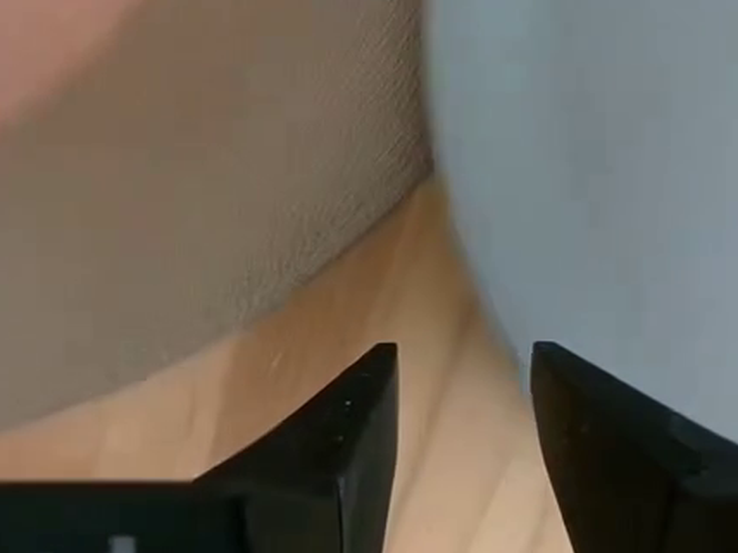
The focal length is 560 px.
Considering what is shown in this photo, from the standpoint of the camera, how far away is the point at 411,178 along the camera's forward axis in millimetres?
130

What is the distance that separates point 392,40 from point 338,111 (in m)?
0.020

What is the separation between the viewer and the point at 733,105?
0.132 m

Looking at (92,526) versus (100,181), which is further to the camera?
(100,181)

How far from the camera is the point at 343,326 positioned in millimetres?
136

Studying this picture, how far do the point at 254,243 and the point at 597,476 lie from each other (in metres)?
0.087

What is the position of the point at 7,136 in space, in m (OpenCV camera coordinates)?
(-0.073, -0.029, 0.119)

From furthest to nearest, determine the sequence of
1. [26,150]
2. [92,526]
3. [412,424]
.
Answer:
[412,424] > [26,150] > [92,526]

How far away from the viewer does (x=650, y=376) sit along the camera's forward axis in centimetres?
14.2

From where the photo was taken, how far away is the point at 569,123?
0.420ft

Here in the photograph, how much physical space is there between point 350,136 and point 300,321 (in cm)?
4.5

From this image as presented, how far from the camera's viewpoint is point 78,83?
0.389 feet

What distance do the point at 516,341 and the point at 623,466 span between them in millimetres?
70

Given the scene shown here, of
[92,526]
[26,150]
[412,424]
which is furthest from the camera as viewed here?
[412,424]

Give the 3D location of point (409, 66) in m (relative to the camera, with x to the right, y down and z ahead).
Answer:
(0.009, -0.048, 0.125)

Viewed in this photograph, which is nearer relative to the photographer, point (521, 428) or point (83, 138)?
point (83, 138)

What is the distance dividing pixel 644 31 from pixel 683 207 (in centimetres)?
4.4

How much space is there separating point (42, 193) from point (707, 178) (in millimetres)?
155

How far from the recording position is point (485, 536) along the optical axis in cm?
15.2

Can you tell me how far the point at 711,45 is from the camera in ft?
0.422

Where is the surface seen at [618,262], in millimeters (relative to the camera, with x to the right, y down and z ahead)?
(63, -3, 135)

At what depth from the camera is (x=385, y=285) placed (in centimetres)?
13.5

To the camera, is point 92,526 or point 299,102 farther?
point 299,102
